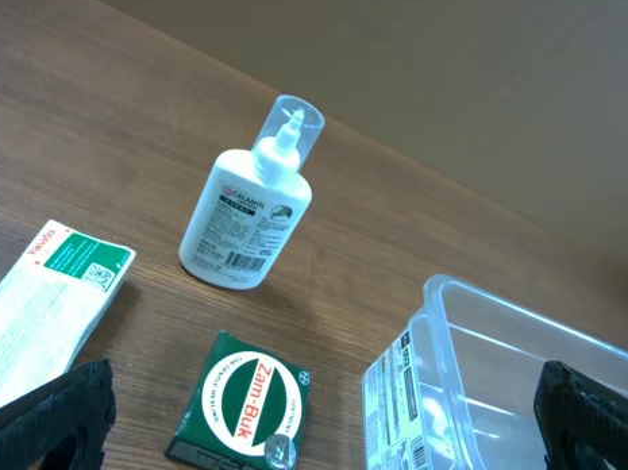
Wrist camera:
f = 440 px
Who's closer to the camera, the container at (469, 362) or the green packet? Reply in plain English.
The green packet, it seems.
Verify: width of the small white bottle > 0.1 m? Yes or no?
No
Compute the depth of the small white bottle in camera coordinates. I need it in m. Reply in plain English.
The camera is 0.259 m from the small white bottle.
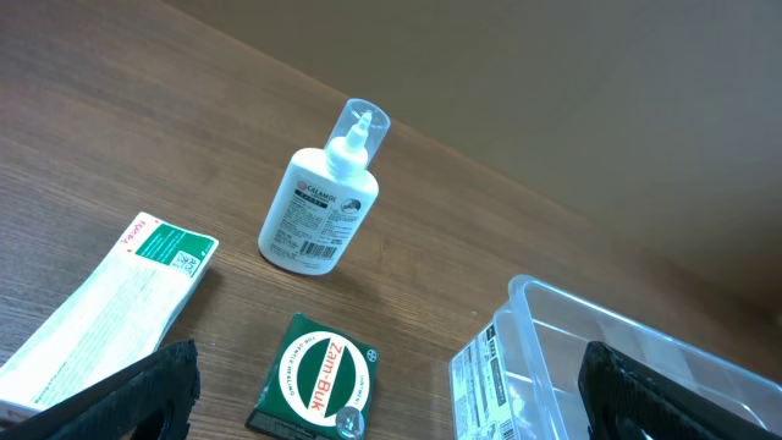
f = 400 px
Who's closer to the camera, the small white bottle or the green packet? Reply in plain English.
The green packet, it seems.
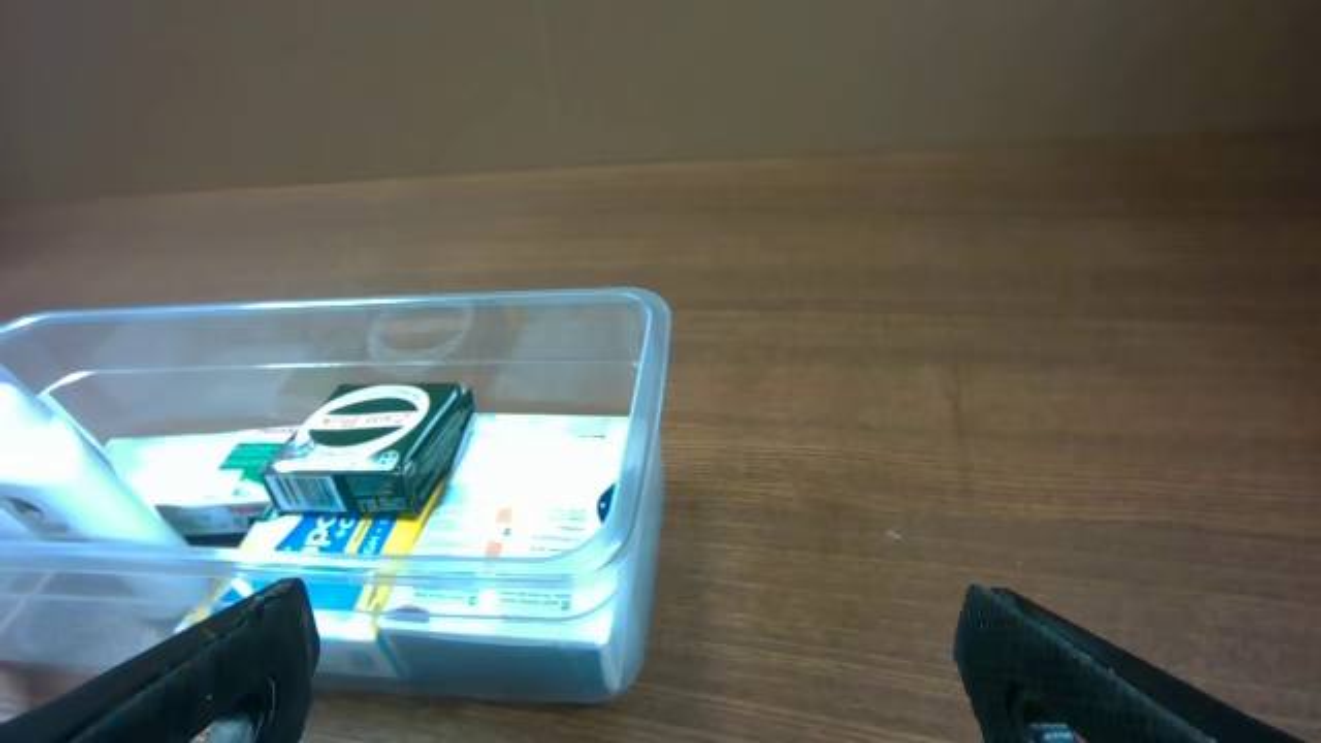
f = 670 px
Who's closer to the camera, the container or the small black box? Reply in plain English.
The small black box, it seems.
